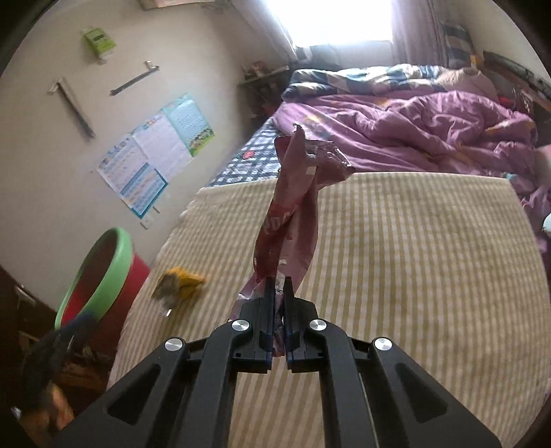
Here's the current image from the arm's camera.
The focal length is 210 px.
Which is farther out, the striped mat at (413, 262) or the crumpled pink wrapper at (293, 207)? Answer: the striped mat
Along the viewing direction, how far away is the spot at (127, 181)? Answer: 125.8 centimetres
Can you see whether the spot at (148, 270) or the spot at (194, 354) is farther from the camera? Answer: the spot at (148, 270)
How far away from the viewer does the spot at (448, 310) sit? Answer: 12.7 centimetres
the depth at the spot at (280, 394)? Answer: 13.7 centimetres
Could you work out the distance between the striped mat at (413, 262) and the crumpled pink wrapper at (293, 207)? Answer: 13.6 centimetres
How far is the spot at (448, 310) from the spot at (280, 394)? Answer: 15.9 centimetres
Compute the depth of the spot at (445, 146) in camera coordinates. Answer: 57.0 centimetres
